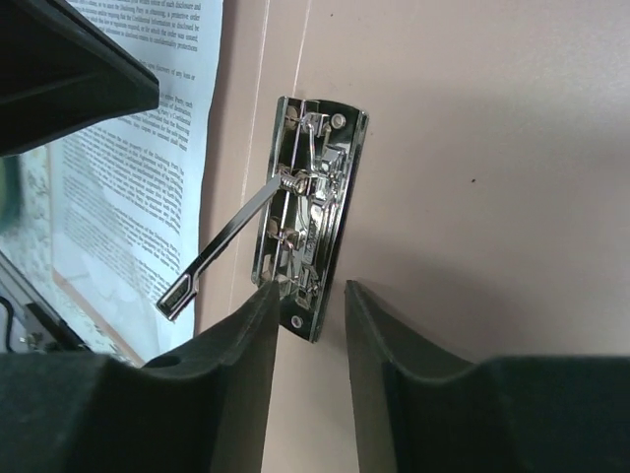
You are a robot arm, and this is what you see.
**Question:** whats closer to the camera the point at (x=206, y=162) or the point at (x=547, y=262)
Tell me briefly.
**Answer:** The point at (x=547, y=262), it seems.

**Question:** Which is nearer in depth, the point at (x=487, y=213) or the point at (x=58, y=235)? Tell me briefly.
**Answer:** The point at (x=487, y=213), it seems.

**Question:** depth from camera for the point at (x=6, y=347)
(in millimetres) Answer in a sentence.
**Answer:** It's about 487 mm away.

